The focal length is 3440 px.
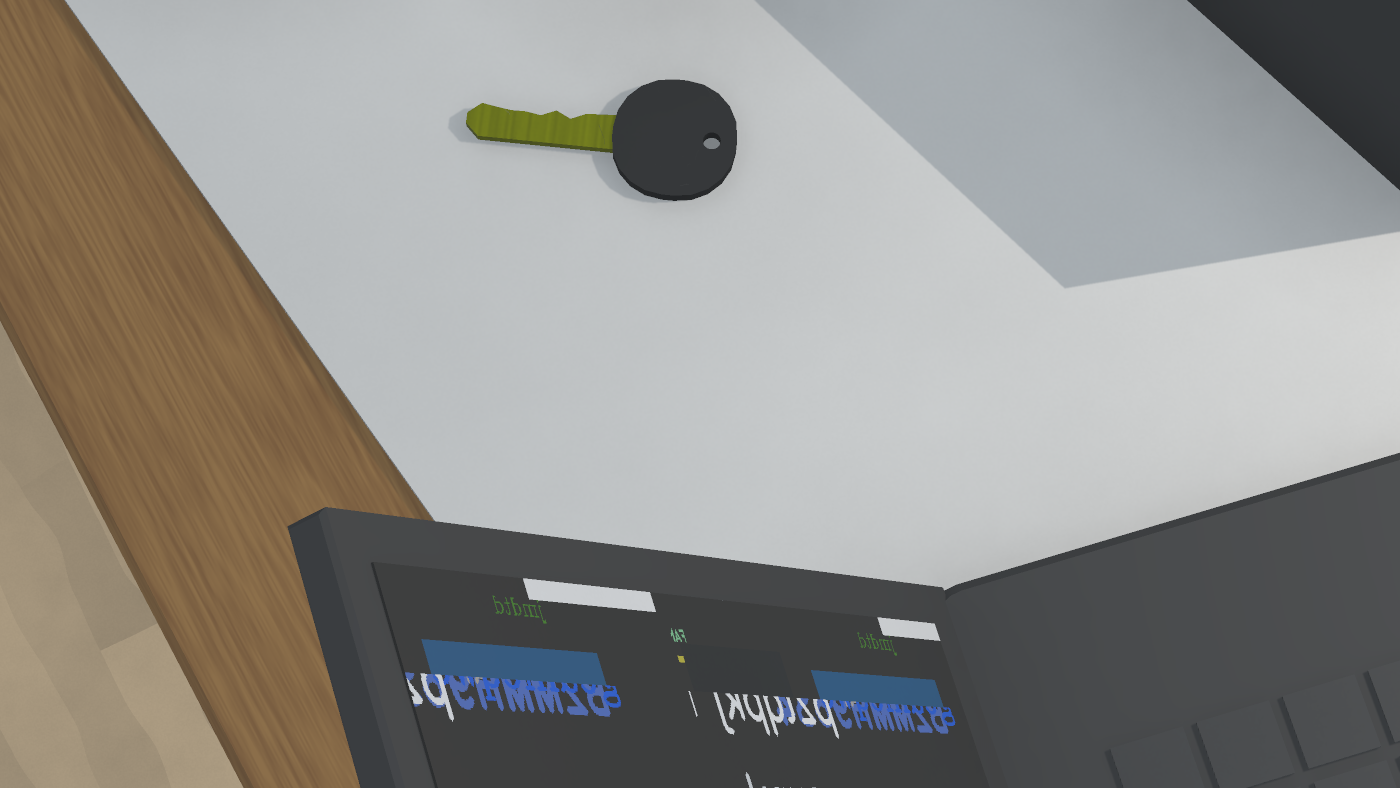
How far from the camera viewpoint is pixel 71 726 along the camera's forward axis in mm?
1371

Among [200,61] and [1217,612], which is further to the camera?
[200,61]

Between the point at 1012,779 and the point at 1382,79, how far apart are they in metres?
0.17

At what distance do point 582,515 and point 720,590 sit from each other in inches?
4.11

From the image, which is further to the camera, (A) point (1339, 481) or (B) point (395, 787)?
(A) point (1339, 481)

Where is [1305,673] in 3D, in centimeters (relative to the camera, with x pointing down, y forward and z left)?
(5.8, 71.9, -12.7)

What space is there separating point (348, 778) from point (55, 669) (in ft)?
2.23

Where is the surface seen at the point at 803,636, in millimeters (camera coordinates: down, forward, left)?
(47, 661, -20)

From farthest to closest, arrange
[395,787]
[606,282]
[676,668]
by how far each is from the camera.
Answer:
[606,282] > [676,668] > [395,787]

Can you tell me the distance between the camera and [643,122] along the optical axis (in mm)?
766

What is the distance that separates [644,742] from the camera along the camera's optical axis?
0.59 m

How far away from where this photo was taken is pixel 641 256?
760mm

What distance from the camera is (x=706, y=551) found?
2.425ft

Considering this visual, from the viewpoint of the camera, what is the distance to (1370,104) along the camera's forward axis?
2.446ft

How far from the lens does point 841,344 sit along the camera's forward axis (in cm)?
75.4

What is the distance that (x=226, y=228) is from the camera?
30.04 inches

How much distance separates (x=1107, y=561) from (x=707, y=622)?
0.13 meters
